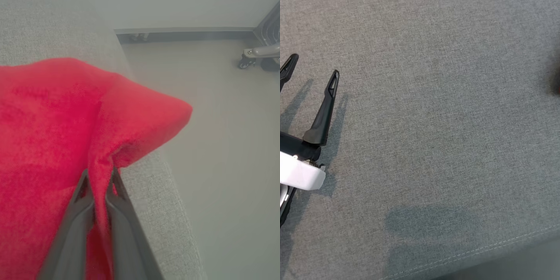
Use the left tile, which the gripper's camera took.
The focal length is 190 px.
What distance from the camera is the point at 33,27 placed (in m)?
0.237

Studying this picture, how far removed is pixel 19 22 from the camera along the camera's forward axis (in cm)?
23.4

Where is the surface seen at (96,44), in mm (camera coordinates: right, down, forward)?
(-58, -126, 257)

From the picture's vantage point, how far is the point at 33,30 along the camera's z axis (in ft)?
0.767

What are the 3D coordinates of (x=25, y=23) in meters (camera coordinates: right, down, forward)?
(-0.149, -0.156, 0.237)

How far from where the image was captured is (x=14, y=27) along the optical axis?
227 mm

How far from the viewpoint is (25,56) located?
0.207 metres

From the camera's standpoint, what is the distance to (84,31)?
0.869 feet

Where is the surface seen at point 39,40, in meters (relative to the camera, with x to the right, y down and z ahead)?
(-0.125, -0.126, 0.228)

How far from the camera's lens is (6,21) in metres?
0.228

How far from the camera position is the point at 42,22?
248 mm

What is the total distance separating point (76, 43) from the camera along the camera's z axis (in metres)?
0.246
